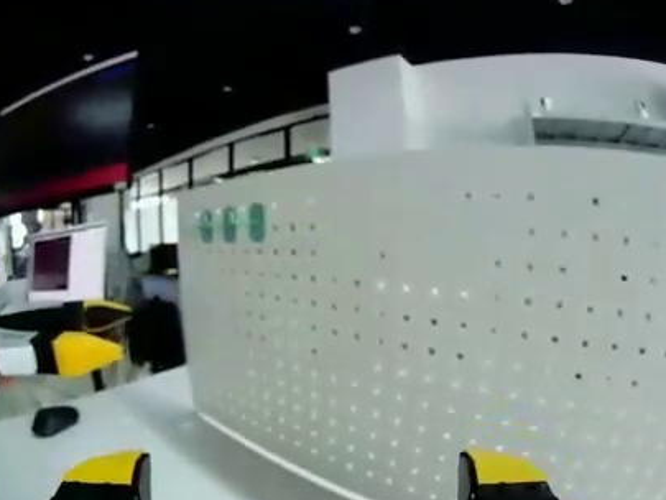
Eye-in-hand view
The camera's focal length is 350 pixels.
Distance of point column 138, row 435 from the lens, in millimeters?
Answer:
Approx. 429 millimeters
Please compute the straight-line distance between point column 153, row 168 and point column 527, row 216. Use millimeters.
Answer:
Approx. 5759 millimeters
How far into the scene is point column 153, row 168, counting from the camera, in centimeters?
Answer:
Approx. 497.7 centimeters
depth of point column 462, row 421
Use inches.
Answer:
Approx. 10.3 inches
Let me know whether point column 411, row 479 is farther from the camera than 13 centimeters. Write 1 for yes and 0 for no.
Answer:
1
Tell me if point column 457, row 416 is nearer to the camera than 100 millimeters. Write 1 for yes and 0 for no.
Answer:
0
